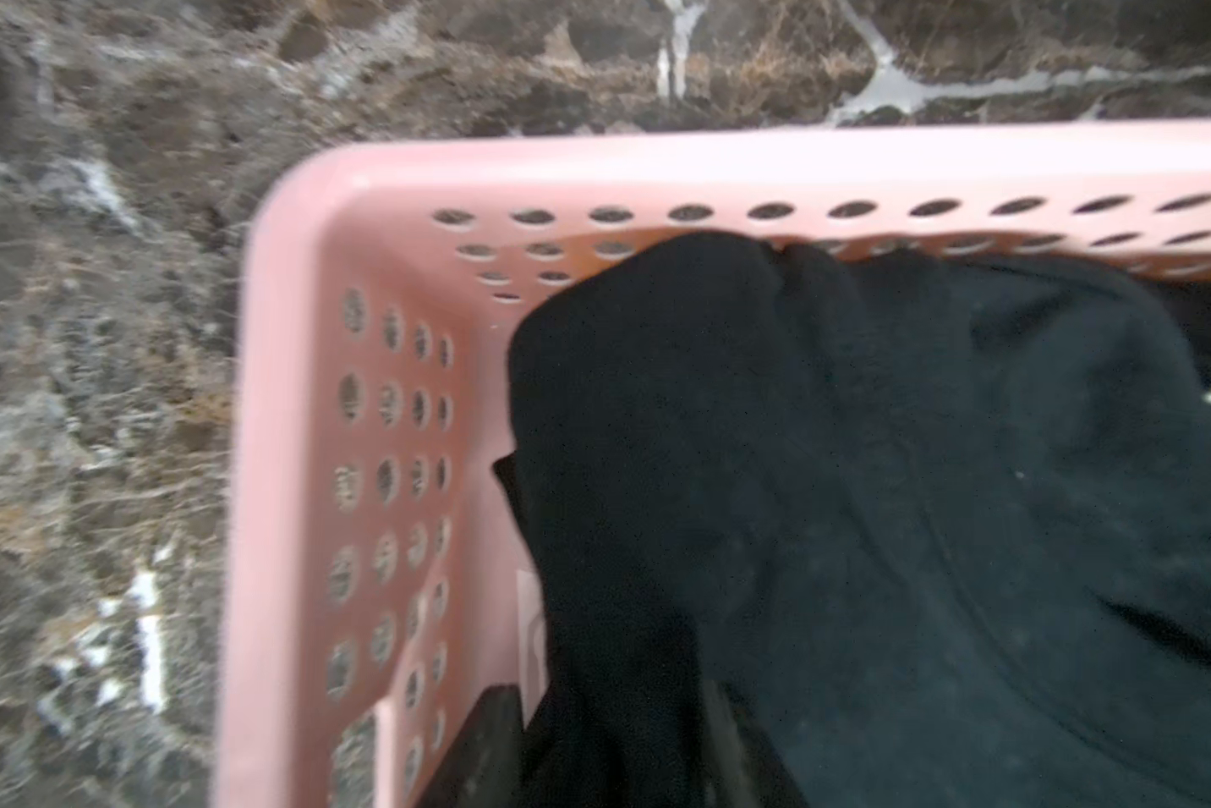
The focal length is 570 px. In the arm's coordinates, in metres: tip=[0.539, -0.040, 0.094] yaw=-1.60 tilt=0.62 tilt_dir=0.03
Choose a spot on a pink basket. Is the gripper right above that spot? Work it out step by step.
Pink basket: pixel (411, 245)
Spot straight below the gripper: (621, 614)
Gap right in the picture ≈ -0.038 m
Gap up in the picture ≈ 0.079 m
Picture right, in the arm's axes = (cos(yaw), sin(yaw)) = (cos(-1.60), sin(-1.60)) = (-0.029, -1.000)
Picture up, in the arm's axes = (-sin(yaw), cos(yaw)) = (1.000, -0.029)
Move = gap right × picture right + gap up × picture up = -0.038 × (-0.029, -1.000) + 0.079 × (1.000, -0.029) = (0.080, 0.036) m
Goal = tip + move = (0.539, -0.040) + (0.080, 0.036) = (0.619, -0.004) m
Length of the move = √(0.080² + 0.036²) = 0.088 m
Lined up (within 0.02 m)? 0.088 ≥ 0.02, so no
